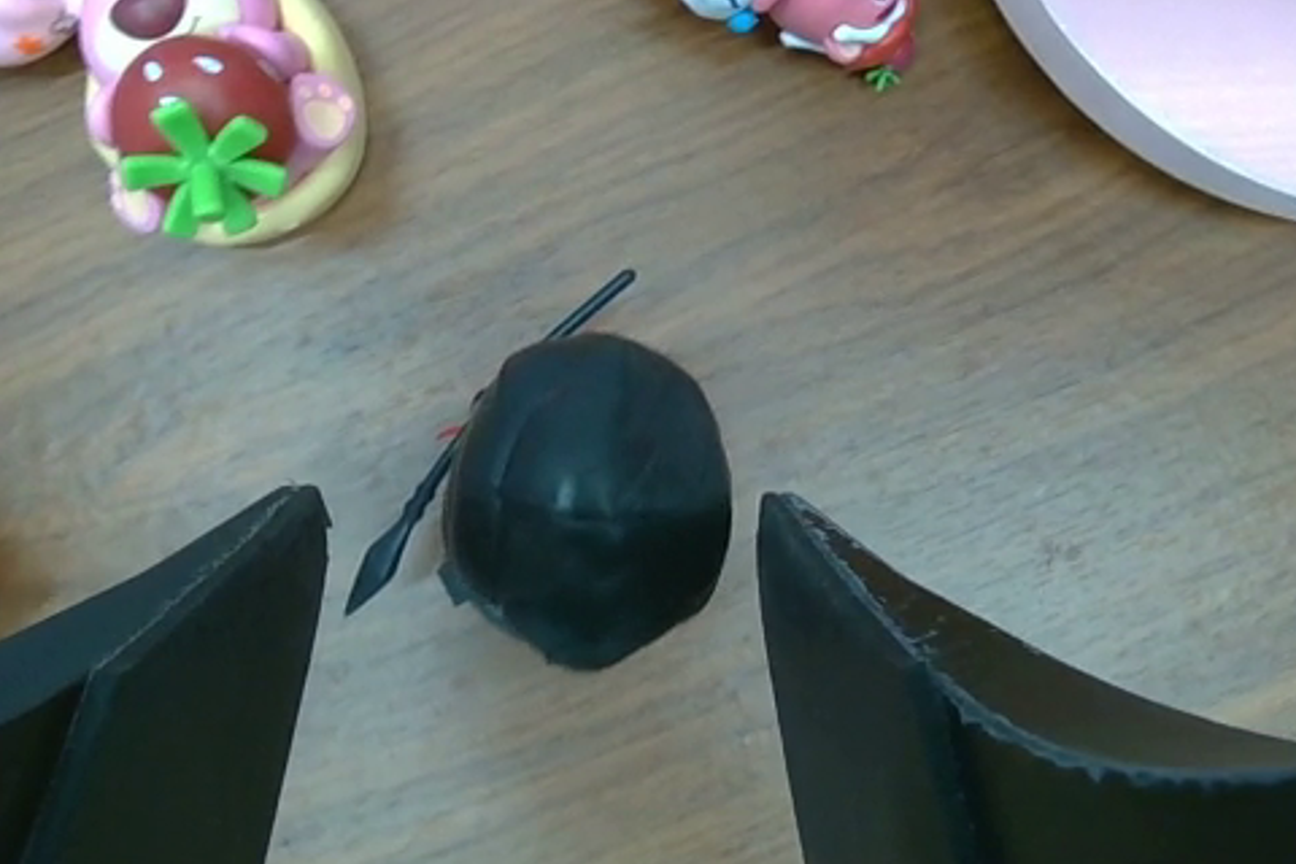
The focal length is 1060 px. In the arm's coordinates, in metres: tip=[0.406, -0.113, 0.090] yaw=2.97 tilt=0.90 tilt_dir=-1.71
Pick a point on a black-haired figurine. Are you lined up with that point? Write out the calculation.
Black-haired figurine: pixel (589, 484)
Spot straight below the gripper: (539, 517)
Error right in the image: about 0.007 m
Error up in the image: about 0.005 m
Image right, in the arm's axes = (cos(yaw), sin(yaw)) = (cos(2.97), sin(2.97)) = (-0.985, 0.171)
Image up, in the arm's axes = (-sin(yaw), cos(yaw)) = (-0.171, -0.985)
Move = error right * image right + error up * image up = 0.007 * (-0.985, 0.171) + 0.005 * (-0.171, -0.985) = (-0.008, -0.004) m
Target = tip + move = (0.406, -0.113) + (-0.008, -0.004) = (0.398, -0.117) m
Distance to move = sqrt((-0.008)^2 + (-0.004)^2) = 0.009 m
Lined up (within 0.02 m)? 0.009 < 0.02, so yes
